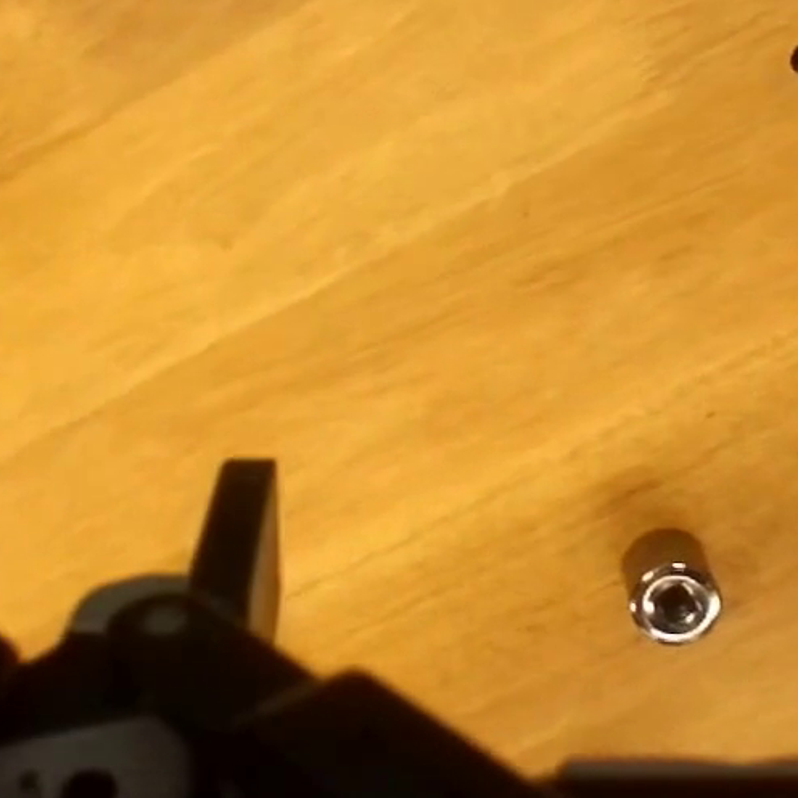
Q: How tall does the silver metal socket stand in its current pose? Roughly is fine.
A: 3 cm
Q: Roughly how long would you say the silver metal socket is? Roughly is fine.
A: 4 cm
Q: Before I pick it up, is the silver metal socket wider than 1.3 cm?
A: Yes
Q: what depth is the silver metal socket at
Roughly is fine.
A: 36 cm
